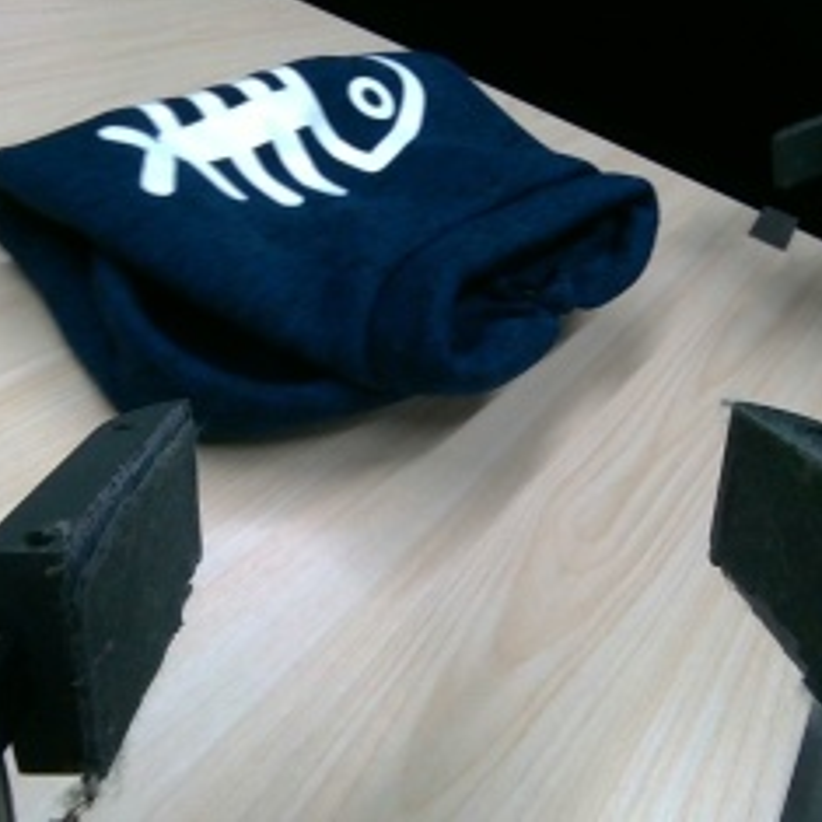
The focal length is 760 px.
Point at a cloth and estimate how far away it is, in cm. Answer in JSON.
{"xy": [313, 250], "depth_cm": 22.8}
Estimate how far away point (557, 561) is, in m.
0.21
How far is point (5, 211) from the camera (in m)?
0.24
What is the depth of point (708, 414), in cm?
28.2
